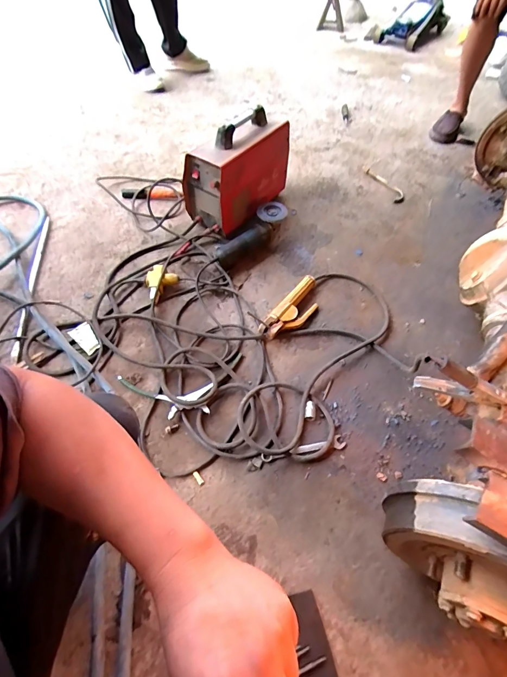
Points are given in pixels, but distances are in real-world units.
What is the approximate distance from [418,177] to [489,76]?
99.2cm

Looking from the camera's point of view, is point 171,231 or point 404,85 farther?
point 404,85

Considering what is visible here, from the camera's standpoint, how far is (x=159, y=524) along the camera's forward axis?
0.947 feet

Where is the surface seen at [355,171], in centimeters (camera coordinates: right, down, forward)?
(39.1, -63.8, 134.5)

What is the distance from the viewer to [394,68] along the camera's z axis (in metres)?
1.780

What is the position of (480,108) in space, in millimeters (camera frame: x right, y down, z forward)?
(1014, -1029, 1575)

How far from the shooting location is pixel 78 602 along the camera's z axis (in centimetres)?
61.2

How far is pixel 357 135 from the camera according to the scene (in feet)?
4.882

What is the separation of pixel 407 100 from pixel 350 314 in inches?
51.55

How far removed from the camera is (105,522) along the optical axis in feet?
0.956

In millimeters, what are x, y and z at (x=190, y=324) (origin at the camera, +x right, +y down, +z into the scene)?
(-170, -39, 954)

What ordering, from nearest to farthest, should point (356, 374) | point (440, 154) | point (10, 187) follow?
1. point (356, 374)
2. point (10, 187)
3. point (440, 154)

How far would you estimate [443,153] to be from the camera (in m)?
1.414

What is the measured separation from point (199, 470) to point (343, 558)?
327mm

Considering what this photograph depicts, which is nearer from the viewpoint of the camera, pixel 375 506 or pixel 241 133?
pixel 375 506

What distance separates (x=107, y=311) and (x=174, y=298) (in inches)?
7.32

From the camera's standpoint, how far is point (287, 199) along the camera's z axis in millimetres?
1262

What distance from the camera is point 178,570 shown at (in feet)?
0.882

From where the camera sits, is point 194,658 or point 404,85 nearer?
point 194,658

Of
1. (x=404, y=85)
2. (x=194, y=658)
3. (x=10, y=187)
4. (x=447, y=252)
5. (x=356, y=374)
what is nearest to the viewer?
(x=194, y=658)

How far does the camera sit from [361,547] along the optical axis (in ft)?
2.211

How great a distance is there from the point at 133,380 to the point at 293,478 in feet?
1.437

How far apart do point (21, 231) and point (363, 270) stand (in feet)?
3.626
